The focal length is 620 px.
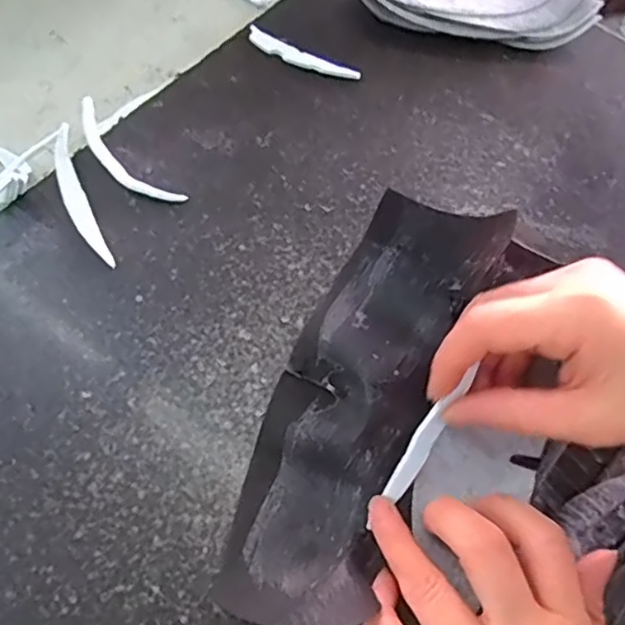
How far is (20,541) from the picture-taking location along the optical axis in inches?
10.48

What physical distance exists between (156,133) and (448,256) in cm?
19.2

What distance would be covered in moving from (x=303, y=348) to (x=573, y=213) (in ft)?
0.601

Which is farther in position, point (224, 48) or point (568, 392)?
point (224, 48)

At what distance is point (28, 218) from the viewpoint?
333 millimetres

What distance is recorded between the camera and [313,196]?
1.146 ft

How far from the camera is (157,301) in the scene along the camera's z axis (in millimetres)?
318

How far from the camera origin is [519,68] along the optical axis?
0.393 m

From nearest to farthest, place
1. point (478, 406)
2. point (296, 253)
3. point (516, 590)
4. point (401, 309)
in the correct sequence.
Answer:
1. point (516, 590)
2. point (478, 406)
3. point (401, 309)
4. point (296, 253)

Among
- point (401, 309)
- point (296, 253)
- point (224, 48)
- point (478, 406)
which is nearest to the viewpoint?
point (478, 406)

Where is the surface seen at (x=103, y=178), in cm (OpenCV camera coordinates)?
(-11.4, -7.3, 34.1)

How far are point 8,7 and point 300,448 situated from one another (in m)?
0.380

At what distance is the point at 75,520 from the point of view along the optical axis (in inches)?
10.68

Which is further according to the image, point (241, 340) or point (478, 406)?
point (241, 340)

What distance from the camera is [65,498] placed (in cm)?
27.5

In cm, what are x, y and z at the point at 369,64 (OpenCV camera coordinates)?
(3.6, -15.5, 39.0)

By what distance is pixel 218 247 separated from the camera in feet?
1.093

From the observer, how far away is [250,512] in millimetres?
277

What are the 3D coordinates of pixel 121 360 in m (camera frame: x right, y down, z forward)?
(-0.093, 0.023, 0.303)

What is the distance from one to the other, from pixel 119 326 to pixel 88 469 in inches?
2.79

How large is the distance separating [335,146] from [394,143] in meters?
0.035

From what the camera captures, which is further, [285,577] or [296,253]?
[296,253]

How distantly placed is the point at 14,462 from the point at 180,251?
0.422ft
